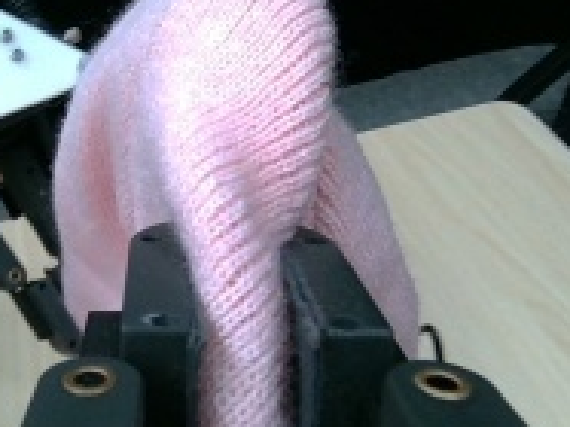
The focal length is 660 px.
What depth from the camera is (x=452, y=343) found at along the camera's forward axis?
0.461 metres

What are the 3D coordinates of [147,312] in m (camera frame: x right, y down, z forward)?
(-0.016, 0.012, 0.076)

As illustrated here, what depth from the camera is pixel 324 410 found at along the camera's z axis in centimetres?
7.7

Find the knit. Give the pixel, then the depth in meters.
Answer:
(233,364), 0.083 meters

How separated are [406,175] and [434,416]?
1.692ft

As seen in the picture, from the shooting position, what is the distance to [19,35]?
211 mm

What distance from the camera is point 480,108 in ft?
2.070

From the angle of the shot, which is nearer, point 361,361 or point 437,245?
point 361,361

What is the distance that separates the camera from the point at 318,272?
0.090 m

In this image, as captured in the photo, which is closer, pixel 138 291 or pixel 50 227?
pixel 138 291

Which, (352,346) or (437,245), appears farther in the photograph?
(437,245)

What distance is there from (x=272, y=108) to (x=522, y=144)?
541 mm

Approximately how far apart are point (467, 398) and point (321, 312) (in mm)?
18

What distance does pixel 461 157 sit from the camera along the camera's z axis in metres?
0.588

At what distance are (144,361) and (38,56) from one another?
0.173 metres

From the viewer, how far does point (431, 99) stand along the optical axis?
1.562 m

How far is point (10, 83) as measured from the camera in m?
0.209

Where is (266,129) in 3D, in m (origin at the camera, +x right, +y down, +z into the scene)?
(-0.003, -0.012, 0.094)
